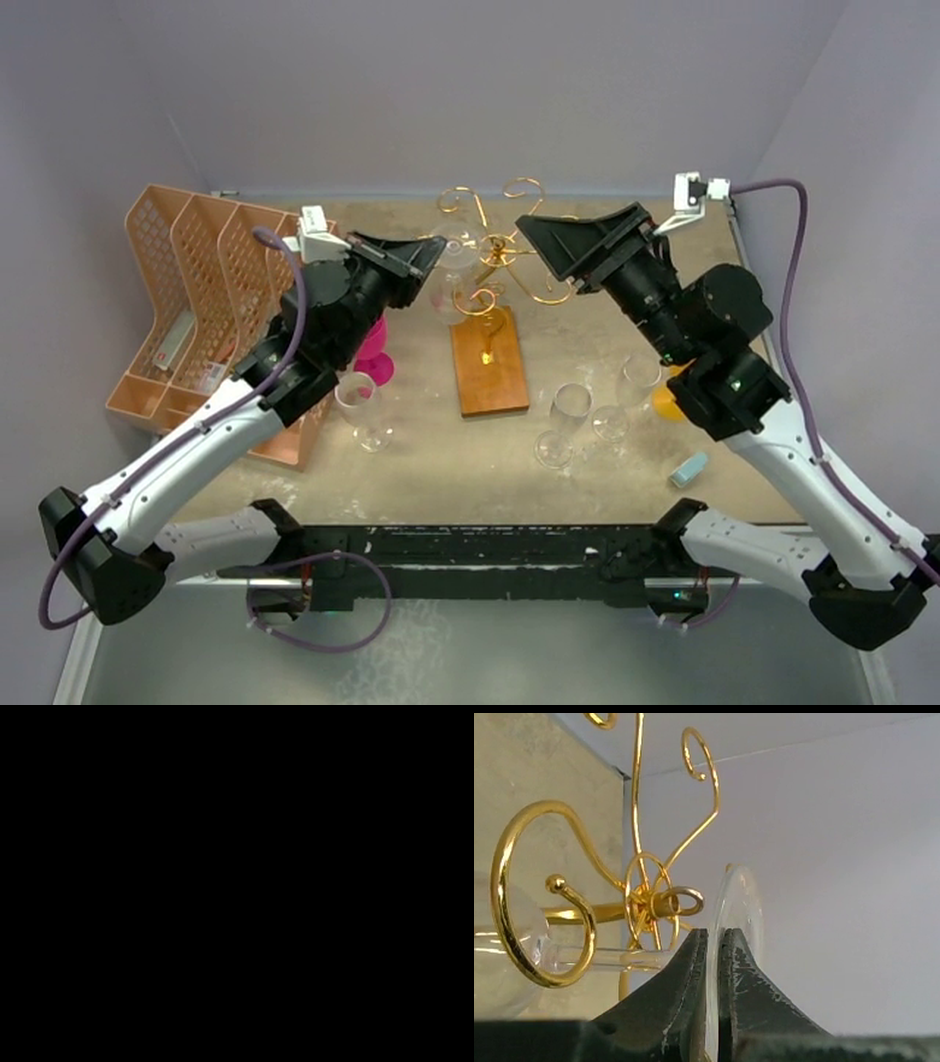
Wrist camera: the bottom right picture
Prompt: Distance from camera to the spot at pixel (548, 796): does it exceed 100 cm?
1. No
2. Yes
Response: 1

